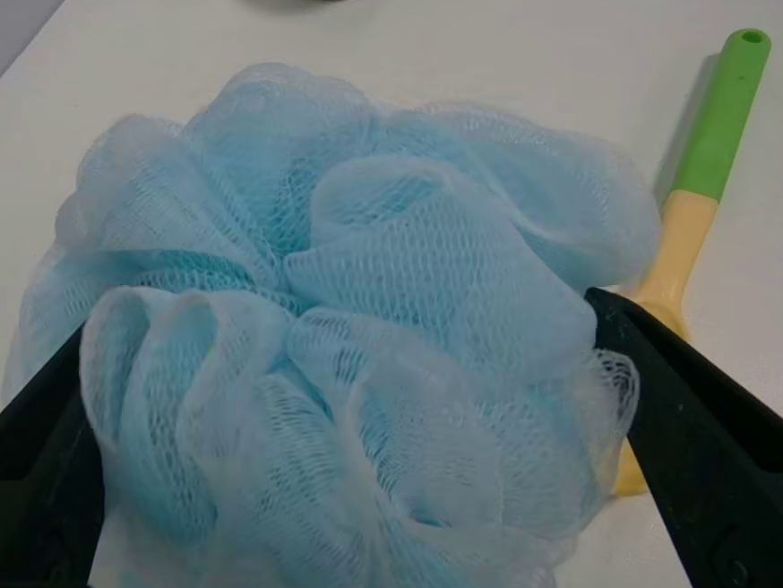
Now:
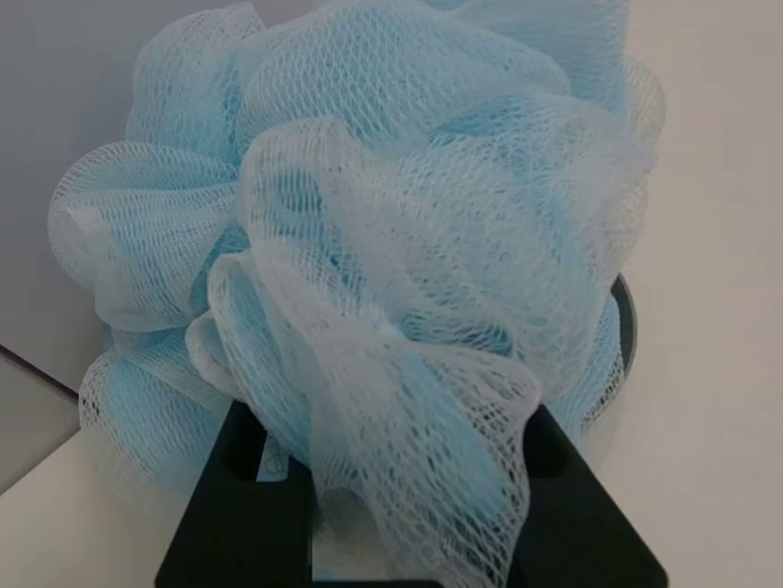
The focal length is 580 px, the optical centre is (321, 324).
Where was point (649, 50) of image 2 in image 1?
[35, 144]
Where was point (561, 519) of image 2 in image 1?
on the gripper
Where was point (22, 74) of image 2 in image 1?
out of view
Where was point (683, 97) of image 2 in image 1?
[58, 195]
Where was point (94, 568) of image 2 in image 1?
out of view
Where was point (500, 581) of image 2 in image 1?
on the gripper
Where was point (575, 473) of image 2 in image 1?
on the gripper
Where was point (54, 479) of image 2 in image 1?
out of view
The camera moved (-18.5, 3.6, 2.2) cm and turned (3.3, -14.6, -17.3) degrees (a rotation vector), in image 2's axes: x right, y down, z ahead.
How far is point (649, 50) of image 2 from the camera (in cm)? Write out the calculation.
In image 1: (35, 144)
Lens distortion: small
Corrected for the turn = (35, 144) rotated by (-3.3, 14.6, 17.3) degrees = (257, 143)
Disparity in x = 257 − 649 = -392 px
Pixels from centre = 257 − 321 = -64 px
Depth = (focal length × move right − pixels from centre × move ahead) / disparity = (580 × (-18.5) − (-64) × 2.2) / (-392) = (-10730 − (-140.8)) / (-392) = -10589.2 / (-392) = 27.0 cm
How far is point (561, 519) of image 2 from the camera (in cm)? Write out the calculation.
In image 1: it moves with the camera, so can't triangulate
Estimated depth ≈ 7.5 cm
